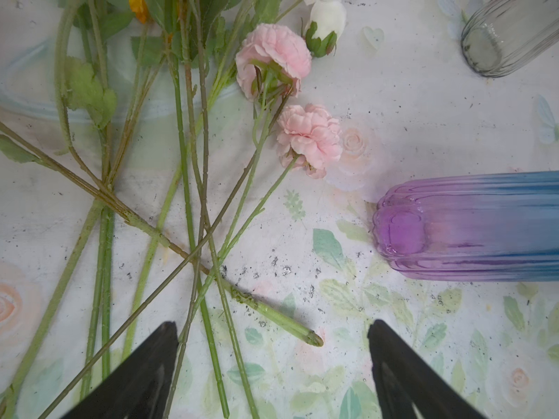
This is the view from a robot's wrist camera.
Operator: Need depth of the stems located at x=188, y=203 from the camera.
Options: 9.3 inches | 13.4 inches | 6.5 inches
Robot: 9.3 inches
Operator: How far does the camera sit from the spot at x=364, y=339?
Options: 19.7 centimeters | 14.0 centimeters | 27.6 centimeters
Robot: 27.6 centimeters
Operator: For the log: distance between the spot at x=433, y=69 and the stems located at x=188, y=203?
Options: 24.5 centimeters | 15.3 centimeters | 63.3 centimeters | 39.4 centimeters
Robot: 39.4 centimeters
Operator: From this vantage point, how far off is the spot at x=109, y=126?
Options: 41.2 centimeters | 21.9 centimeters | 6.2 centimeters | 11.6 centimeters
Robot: 21.9 centimeters
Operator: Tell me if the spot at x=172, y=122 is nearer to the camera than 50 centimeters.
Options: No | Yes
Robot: Yes
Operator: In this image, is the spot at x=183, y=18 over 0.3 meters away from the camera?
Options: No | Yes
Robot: No
